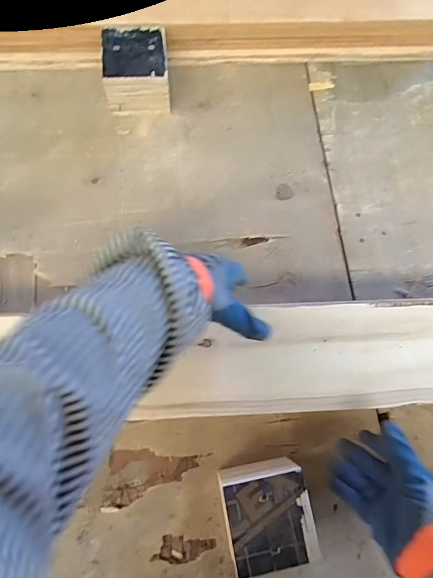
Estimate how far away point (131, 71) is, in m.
0.53
